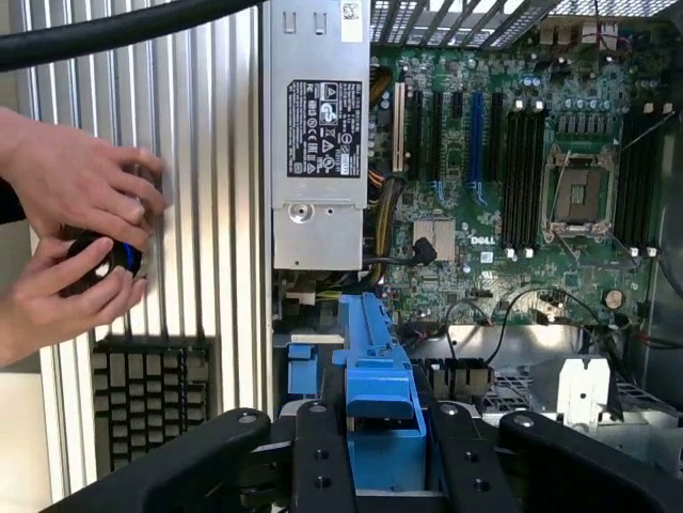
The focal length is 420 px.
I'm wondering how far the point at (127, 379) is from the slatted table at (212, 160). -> 252 millimeters
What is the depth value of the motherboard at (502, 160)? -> 439 millimeters
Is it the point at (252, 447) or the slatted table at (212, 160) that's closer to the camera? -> the point at (252, 447)
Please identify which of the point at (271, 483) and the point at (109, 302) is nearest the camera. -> the point at (271, 483)
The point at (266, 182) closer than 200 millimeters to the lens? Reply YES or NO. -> NO
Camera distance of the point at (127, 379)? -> 447 millimeters
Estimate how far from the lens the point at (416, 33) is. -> 387 millimeters
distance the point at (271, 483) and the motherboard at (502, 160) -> 417 millimeters
